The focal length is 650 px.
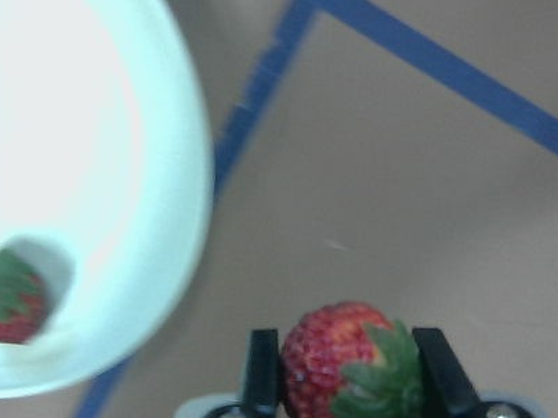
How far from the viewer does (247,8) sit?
0.203m

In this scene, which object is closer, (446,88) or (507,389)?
(446,88)

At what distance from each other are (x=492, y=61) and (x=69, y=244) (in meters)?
0.155

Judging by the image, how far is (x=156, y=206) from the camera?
0.724 feet

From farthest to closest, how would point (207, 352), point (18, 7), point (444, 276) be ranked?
1. point (207, 352)
2. point (444, 276)
3. point (18, 7)

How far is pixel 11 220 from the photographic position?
9.13 inches

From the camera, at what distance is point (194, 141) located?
21.3 centimetres

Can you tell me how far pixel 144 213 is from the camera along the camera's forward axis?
0.720 ft

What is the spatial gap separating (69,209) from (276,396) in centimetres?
12.7

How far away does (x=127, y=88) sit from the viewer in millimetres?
203

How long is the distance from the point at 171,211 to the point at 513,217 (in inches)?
4.60

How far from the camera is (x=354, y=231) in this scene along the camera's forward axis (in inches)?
8.91

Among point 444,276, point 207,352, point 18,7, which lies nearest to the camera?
point 18,7

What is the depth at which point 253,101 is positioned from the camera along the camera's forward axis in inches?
8.42

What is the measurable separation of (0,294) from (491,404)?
0.181 m

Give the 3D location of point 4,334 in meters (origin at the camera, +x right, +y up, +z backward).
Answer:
(-0.099, -0.045, -0.236)

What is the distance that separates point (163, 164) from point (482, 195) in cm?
10.8

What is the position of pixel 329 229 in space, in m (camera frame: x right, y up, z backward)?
(0.018, -0.007, -0.227)

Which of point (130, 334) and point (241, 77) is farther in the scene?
point (130, 334)

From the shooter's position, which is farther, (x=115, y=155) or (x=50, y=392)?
(x=50, y=392)

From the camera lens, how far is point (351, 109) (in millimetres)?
211

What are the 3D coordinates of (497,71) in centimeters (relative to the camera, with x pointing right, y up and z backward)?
(6.9, 4.4, -20.1)
